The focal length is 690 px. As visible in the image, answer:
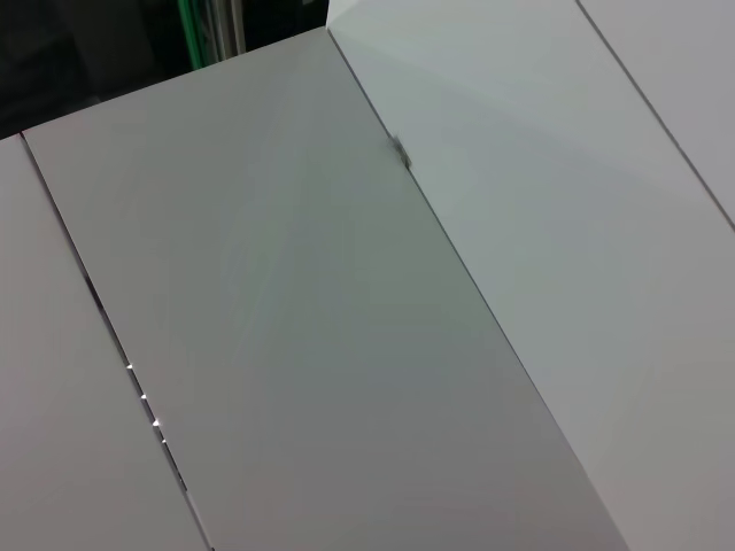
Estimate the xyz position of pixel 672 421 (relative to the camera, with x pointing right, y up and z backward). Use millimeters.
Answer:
(270, -131, -638)

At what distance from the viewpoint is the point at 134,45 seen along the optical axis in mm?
2961

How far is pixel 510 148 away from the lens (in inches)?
27.73

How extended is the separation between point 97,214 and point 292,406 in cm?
33.3

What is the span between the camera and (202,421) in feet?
2.545

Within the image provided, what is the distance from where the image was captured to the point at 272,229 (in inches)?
34.21

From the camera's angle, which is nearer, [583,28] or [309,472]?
[583,28]

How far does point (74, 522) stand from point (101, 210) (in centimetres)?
35.7

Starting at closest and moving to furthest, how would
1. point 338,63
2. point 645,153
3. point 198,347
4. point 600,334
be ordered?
point 645,153 < point 600,334 < point 198,347 < point 338,63

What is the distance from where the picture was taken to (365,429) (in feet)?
2.611

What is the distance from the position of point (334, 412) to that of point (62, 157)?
458 mm

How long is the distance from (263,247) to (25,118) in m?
2.890

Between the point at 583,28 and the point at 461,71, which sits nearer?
the point at 583,28

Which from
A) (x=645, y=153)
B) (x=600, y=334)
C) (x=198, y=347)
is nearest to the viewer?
(x=645, y=153)

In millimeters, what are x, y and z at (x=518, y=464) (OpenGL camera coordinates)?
(165, -215, -804)

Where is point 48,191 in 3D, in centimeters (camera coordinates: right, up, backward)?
(-39.3, 10.4, -84.6)

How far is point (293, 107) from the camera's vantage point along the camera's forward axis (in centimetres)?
93.4

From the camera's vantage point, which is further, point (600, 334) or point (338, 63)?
point (338, 63)

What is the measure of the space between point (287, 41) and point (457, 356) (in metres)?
0.495

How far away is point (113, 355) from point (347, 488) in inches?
11.90

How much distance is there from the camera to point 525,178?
70.2 cm

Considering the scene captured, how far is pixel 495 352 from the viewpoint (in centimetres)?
85.1

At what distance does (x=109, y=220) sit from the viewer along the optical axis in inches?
33.21
